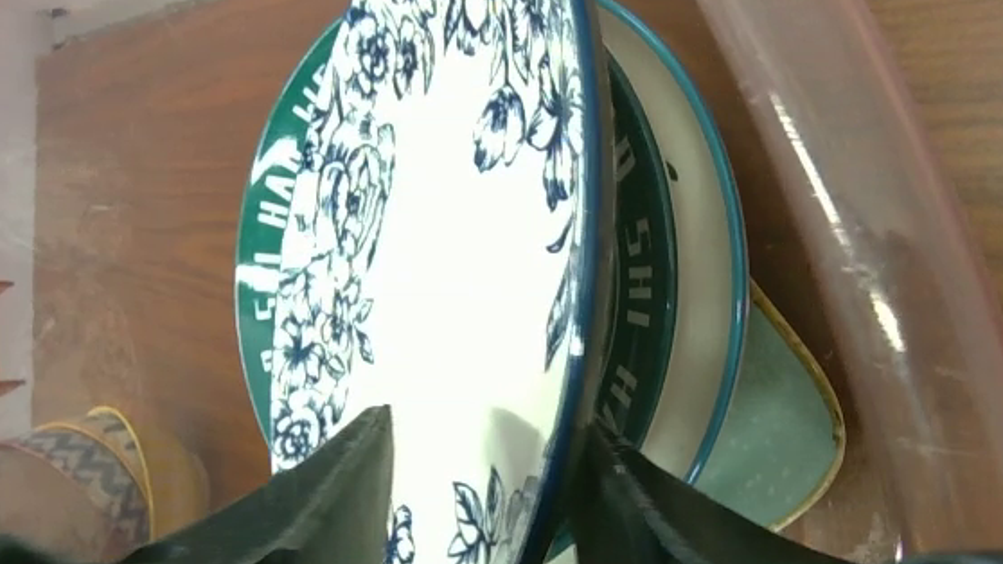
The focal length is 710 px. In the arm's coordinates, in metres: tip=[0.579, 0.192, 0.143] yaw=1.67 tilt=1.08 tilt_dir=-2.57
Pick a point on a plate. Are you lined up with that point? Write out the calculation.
Plate: pixel (698, 387)
Going straight down, the gripper lands at: (706, 396)
Error right in the picture ≈ 0.033 m
Error up in the picture ≈ 0.007 m
Picture right, in the arm's axes = (cos(yaw), sin(yaw)) = (cos(1.67), sin(1.67)) = (-0.099, 0.995)
Picture up, in the arm's axes = (-sin(yaw), cos(yaw)) = (-0.995, -0.099)
Move = error right · picture right + error up · picture up = 0.033 · (-0.099, 0.995) + 0.007 · (-0.995, -0.099) = (-0.010, 0.032) m
Target = tip + move = (0.579, 0.192) + (-0.010, 0.032) = (0.569, 0.224) m
Distance to move = √((-0.010)² + 0.032²) = 0.034 m
Lined up (within 0.02 m)? 0.034 ≥ 0.02, so no
